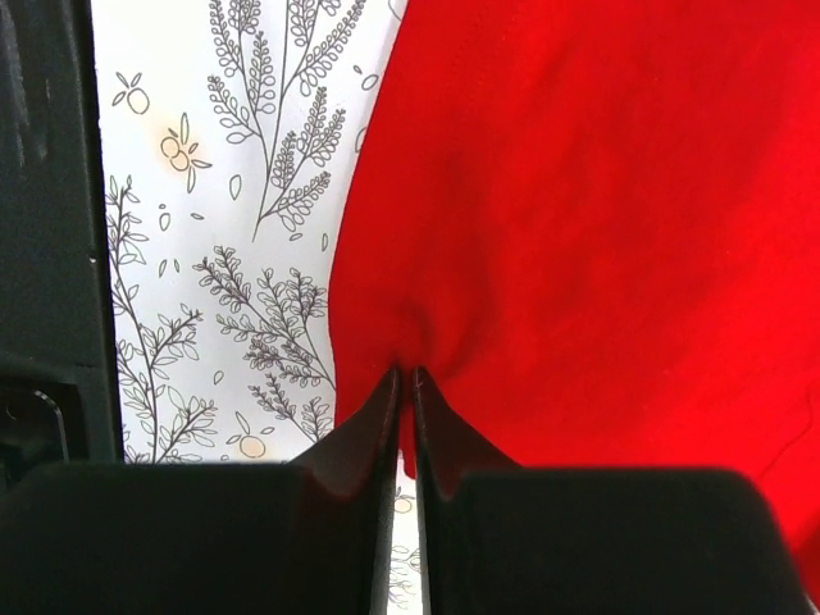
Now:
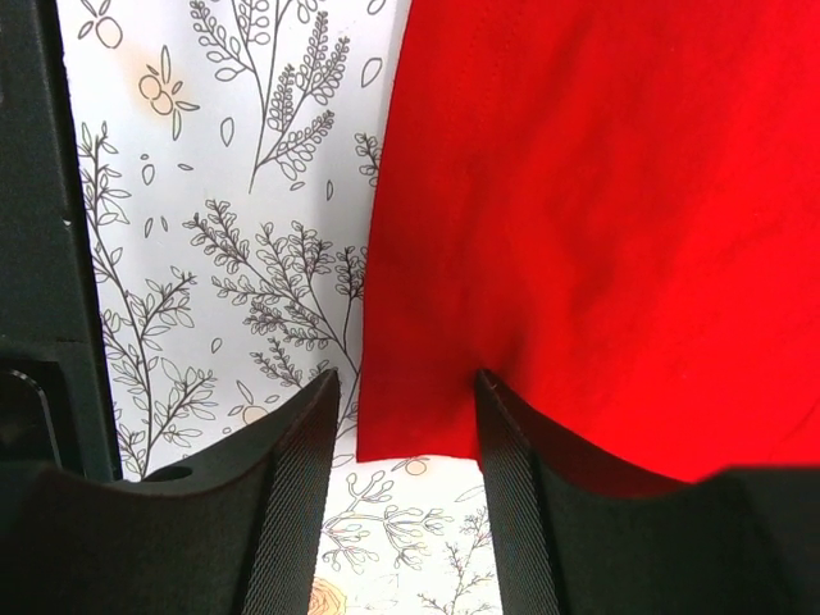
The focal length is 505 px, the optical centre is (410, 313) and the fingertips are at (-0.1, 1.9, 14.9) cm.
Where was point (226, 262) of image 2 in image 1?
[229, 302]
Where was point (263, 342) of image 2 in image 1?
[260, 377]
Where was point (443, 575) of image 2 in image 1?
out of view
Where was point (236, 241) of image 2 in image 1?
[239, 284]
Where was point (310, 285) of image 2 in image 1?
[305, 326]
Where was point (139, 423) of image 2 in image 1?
[144, 445]
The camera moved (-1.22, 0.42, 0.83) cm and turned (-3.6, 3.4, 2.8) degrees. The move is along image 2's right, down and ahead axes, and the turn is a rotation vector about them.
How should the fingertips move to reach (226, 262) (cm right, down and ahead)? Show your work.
In image 1: (229, 302)
Lens distortion: small
Corrected for the turn = (229, 302) rotated by (3.6, -3.4, -2.8) degrees = (193, 279)
Parallax in x = 193 − 226 = -33 px
Pixels from centre = 193 − 410 = -217 px
Depth = (focal length × move right − pixels from centre × move ahead) / parallax = (505 × (-1.22) − (-217) × 0.83) / (-33) = (-616.1 − (-180.11)) / (-33) = -435.99 / (-33) = 13.2 cm
Right of the camera = (x − centre x) × depth / focal length = (226 − 410) × 13.2 / 505 = -4.8 cm
Down from the camera = (y − centre y) × depth / focal length = (262 − 313) × 13.2 / 505 = -1.3 cm
Offset = (right, down, depth) − fingertips = (-4.8, -1.3, 13.2) − (-0.1, 1.9, 14.9) = (-4.7, -3.2, -1.7) cm
Between the fingers? no
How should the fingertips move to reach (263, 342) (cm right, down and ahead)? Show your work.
In image 1: (260, 377)
Lens distortion: small
Corrected for the turn = (260, 377) rotated by (3.6, -3.4, -2.8) degrees = (230, 354)
Parallax in x = 230 − 263 = -33 px
Pixels from centre = 230 − 410 = -180 px
Depth = (focal length × move right − pixels from centre × move ahead) / parallax = (505 × (-1.22) − (-180) × 0.83) / (-33) = (-616.1 − (-149.4)) / (-33) = -466.7 / (-33) = 14.1 cm
Right of the camera = (x − centre x) × depth / focal length = (263 − 410) × 14.1 / 505 = -4.1 cm
Down from the camera = (y − centre y) × depth / focal length = (342 − 313) × 14.1 / 505 = 0.8 cm
Offset = (right, down, depth) − fingertips = (-4.1, 0.8, 14.1) − (-0.1, 1.9, 14.9) = (-4.0, -1.1, -0.8) cm
Between the fingers? maybe
